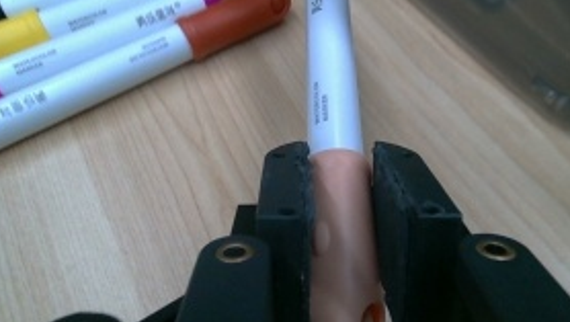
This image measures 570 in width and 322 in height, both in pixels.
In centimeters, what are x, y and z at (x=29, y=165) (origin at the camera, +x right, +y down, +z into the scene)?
(-8.9, 0.1, 15.9)

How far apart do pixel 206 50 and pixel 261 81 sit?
0.95 inches

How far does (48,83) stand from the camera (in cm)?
15.7

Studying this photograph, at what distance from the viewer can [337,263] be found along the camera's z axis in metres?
0.086

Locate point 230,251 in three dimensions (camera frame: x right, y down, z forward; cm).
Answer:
(-0.9, 1.4, 7.1)

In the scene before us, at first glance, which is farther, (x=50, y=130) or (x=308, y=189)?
(x=50, y=130)

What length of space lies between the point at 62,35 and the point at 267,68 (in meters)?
0.078

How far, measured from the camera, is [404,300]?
3.00 inches

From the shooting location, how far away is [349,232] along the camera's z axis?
8.9 cm

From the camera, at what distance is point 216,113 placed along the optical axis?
0.554ft

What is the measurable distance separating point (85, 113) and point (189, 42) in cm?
4.7

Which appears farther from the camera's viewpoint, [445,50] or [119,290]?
[445,50]

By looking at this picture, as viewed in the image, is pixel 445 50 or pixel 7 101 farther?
pixel 445 50

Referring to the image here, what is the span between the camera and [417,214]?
7.2 centimetres

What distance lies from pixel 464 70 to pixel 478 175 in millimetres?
47

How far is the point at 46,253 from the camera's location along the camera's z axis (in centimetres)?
14.5

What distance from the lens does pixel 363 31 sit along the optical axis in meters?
0.188

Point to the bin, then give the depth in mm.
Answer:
(525, 95), 173 mm
